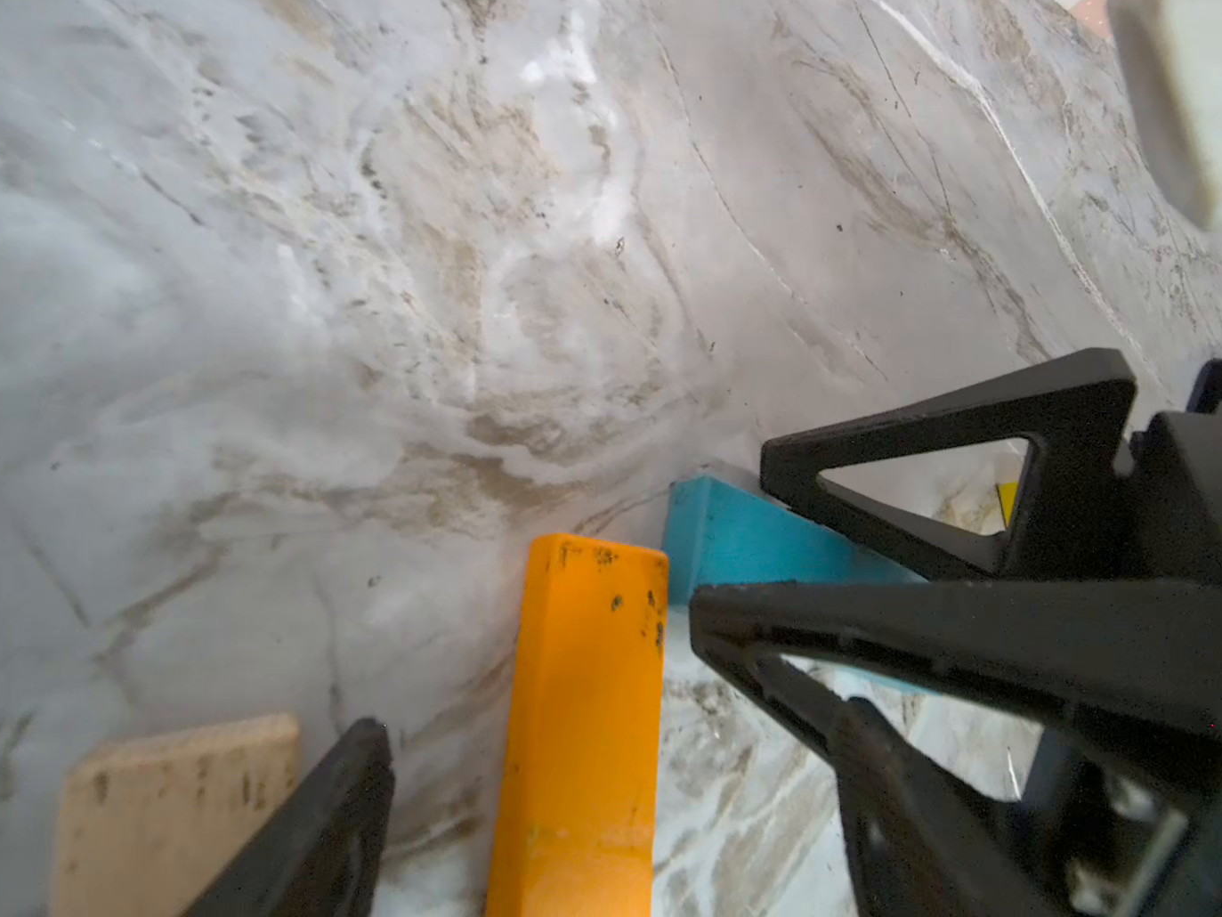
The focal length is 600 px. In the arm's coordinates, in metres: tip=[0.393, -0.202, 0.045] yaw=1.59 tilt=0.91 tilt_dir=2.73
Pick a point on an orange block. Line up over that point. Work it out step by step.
Orange block: at (579, 728)
Where the gripper would land: (541, 726)
Offset right in the picture ~ 0.008 m
Offset up in the picture ~ -0.001 m
Picture right, in the arm's axes = (cos(yaw), sin(yaw)) = (cos(1.59), sin(1.59)) = (-0.019, 1.000)
Picture up, in the arm's axes = (-sin(yaw), cos(yaw)) = (-1.000, -0.019)
Move = offset right * picture right + offset up * picture up = 0.008 * (-0.019, 1.000) + (-0.001) * (-1.000, -0.019) = (0.001, 0.008) m
New position = tip + move = (0.393, -0.202) + (0.001, 0.008) = (0.394, -0.194) m
Length of the move = sqrt(0.001**2 + 0.008**2) = 0.008 m
Already lined up (within 0.02 m)? 0.008 < 0.02, so yes
